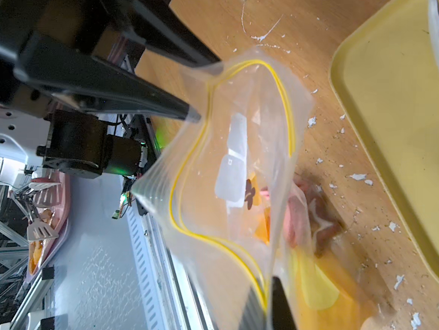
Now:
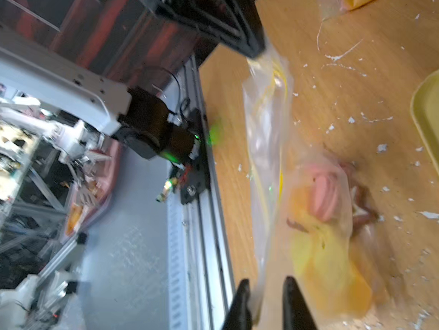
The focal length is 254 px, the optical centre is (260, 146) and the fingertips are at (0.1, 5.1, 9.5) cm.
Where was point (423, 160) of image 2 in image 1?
[346, 126]
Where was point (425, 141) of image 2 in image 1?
[344, 108]
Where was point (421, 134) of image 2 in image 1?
[340, 102]
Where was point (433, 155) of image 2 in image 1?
[351, 120]
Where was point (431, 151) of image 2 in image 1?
[349, 117]
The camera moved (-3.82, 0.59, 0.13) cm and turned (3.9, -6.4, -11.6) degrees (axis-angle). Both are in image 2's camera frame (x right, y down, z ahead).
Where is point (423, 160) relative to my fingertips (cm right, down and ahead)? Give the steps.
Match in image 1: (346, 126)
Lens distortion: small
Without the rotation = (346, 126) rotated by (-3.9, 6.4, 11.6) degrees = (379, 164)
Shift in x = 379 − 423 = -44 px
Pixels from centre = 379 − 260 = 119 px
Depth = (focal length × move right − pixels from centre × move ahead) ÷ shift = (254 × (-3.82) − 119 × 0.13) ÷ (-44) = (-970.28 − 15.47) ÷ (-44) = -985.75 ÷ (-44) = 22.4 cm
Right of the camera = (x − centre x) × depth ÷ focal length = (423 − 260) × 22.4 ÷ 254 = 14.4 cm
Down from the camera = (y − centre y) × depth ÷ focal length = (160 − 146) × 22.4 ÷ 254 = 1.2 cm
Offset = (right, down, depth) − fingertips = (14.4, 1.2, 22.4) − (0.1, 5.1, 9.5) = (14.3, -3.9, 12.9) cm
Between the fingers? no
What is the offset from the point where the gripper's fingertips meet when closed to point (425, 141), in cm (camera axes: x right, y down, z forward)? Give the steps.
Match in image 1: (344, 108)
Lens distortion: small
Without the rotation = (344, 108) rotated by (-3.9, 6.4, 11.6) degrees = (381, 145)
Shift in x = 381 − 425 = -44 px
Pixels from centre = 381 − 260 = 121 px
Depth = (focal length × move right − pixels from centre × move ahead) ÷ shift = (254 × (-3.82) − 121 × 0.13) ÷ (-44) = (-970.28 − 15.73) ÷ (-44) = -986.01 ÷ (-44) = 22.4 cm
Right of the camera = (x − centre x) × depth ÷ focal length = (425 − 260) × 22.4 ÷ 254 = 14.6 cm
Down from the camera = (y − centre y) × depth ÷ focal length = (141 − 146) × 22.4 ÷ 254 = -0.4 cm
Offset = (right, down, depth) − fingertips = (14.6, -0.4, 22.4) − (0.1, 5.1, 9.5) = (14.5, -5.5, 12.9) cm
Between the fingers? no
